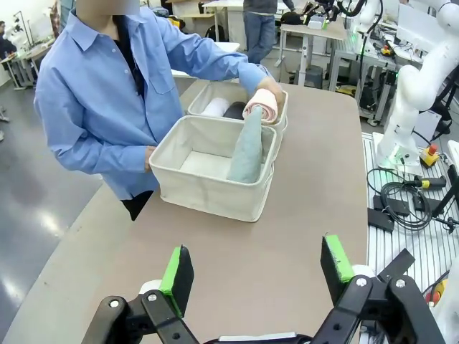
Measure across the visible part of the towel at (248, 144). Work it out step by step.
Actual size ≈ 6.6 cm
Opposite edges: (237, 141), (262, 148)
Apparent size = √((262 − 237)² + (148 − 141)²) = 26 px
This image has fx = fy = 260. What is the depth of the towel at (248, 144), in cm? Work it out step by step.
Depth = focal length × actual size ÷ apparent size = 260 × 6.6 ÷ 26 = 66.0 cm
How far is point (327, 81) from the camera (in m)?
2.598
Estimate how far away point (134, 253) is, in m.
0.589
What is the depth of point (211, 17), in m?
4.173
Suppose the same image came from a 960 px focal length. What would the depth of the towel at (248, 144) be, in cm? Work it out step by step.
Depth = focal length × actual size ÷ apparent size = 960 × 6.6 ÷ 26 = 243.7 cm
